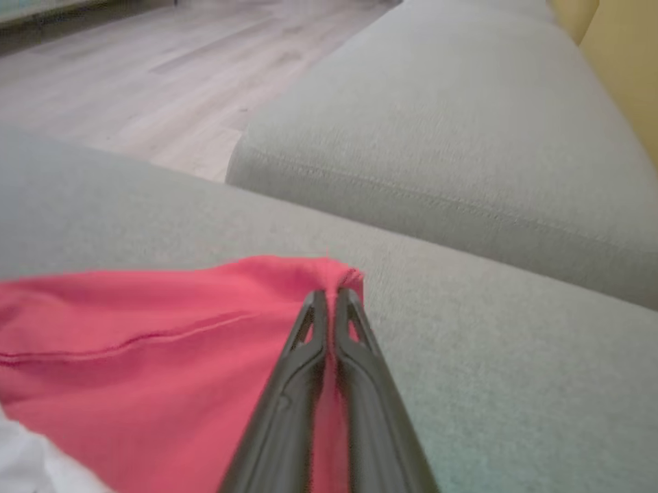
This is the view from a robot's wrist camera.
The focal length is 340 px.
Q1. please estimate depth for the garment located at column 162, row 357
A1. Maybe 14.3 cm.

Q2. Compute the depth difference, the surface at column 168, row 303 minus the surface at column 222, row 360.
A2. Close to 2.6 cm.

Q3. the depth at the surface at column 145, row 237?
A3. Roughly 22.6 cm from the viewpoint.

